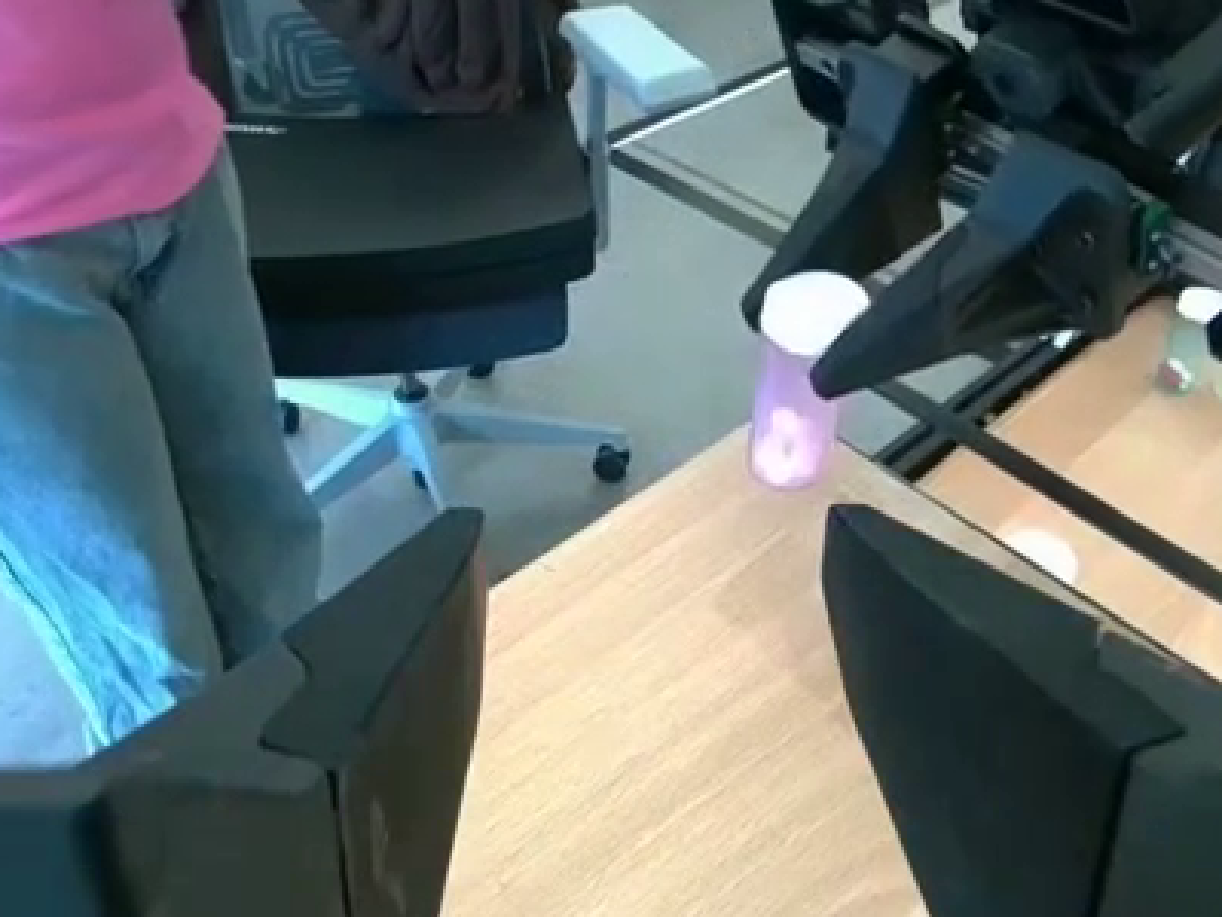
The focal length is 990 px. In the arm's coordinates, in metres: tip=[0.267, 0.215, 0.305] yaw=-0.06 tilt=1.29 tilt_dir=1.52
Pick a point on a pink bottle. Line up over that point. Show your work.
Pink bottle: pixel (817, 301)
Spot straight below the gripper: below the image
Gap right in the image ≈ 0.049 m
Gap up in the image ≈ 0.141 m
Image right, in the arm's axes = (cos(yaw), sin(yaw)) = (cos(-0.06), sin(-0.06)) = (0.998, -0.060)
Image up, in the arm's axes = (-sin(yaw), cos(yaw)) = (0.060, 0.998)
Move = gap right * image right + gap up * image up = 0.049 * (0.998, -0.060) + 0.141 * (0.060, 0.998) = (0.057, 0.138) m
Goal = tip + move = (0.267, 0.215) + (0.057, 0.138) = (0.324, 0.353) m
Distance to move = sqrt(0.057^2 + 0.138^2) = 0.149 m
Already lined up (within 0.02 m)? 0.149 >= 0.02, so no
